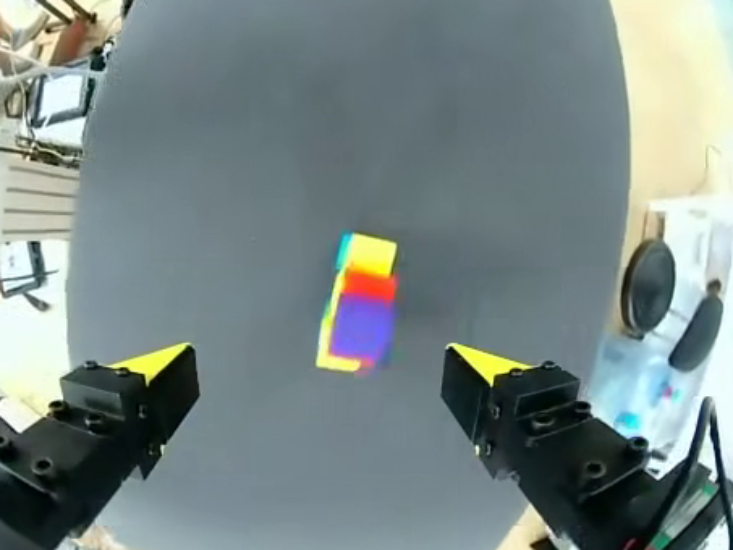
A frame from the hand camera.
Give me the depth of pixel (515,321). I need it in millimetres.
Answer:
348mm.
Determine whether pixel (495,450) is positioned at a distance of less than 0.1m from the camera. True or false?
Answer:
True.
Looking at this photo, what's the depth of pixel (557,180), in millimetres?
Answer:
328mm.
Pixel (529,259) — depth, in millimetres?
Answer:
338mm.
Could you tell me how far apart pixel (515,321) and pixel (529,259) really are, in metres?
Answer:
0.068m.
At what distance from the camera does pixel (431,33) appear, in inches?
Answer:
11.5in.
